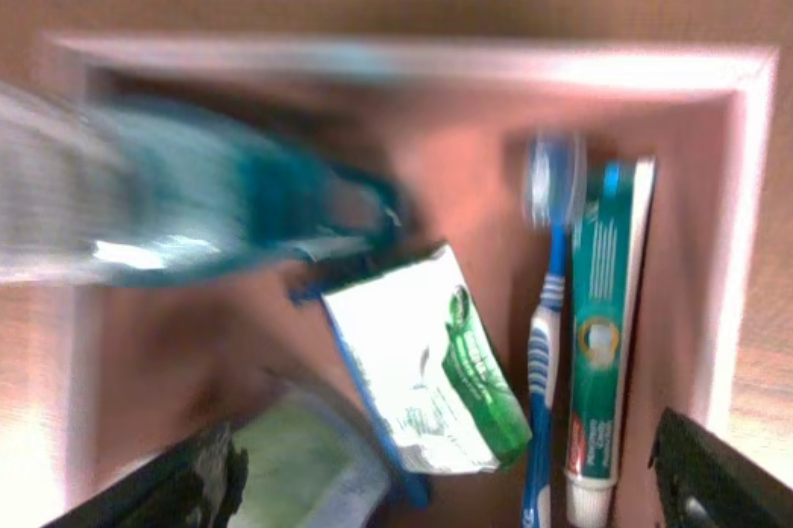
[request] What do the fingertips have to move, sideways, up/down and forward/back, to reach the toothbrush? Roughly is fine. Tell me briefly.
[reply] Looks like 51 mm right, 33 mm up and 121 mm forward.
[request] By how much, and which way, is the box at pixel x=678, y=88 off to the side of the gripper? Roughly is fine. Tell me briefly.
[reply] Around 65 mm right.
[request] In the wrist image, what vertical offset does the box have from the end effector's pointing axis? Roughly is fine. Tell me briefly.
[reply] 61 mm up.
